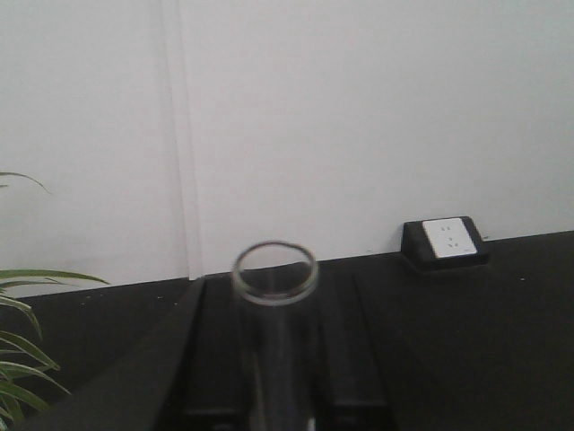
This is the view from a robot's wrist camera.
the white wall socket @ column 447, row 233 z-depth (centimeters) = 89.5
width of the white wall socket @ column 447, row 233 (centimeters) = 8.6
